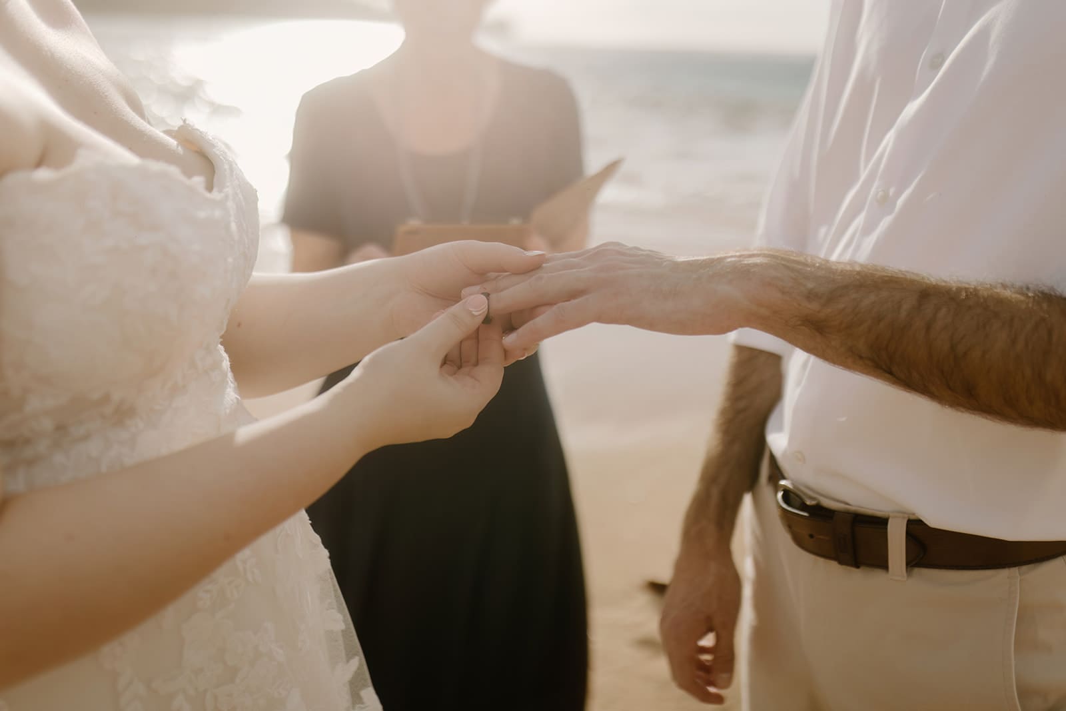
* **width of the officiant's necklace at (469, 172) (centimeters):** 10.0
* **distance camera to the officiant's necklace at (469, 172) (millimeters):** 1207
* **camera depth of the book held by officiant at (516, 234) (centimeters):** 104.1
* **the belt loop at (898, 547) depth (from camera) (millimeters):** 831
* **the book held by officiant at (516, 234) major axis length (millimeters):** 256
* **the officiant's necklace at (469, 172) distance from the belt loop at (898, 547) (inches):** 25.4
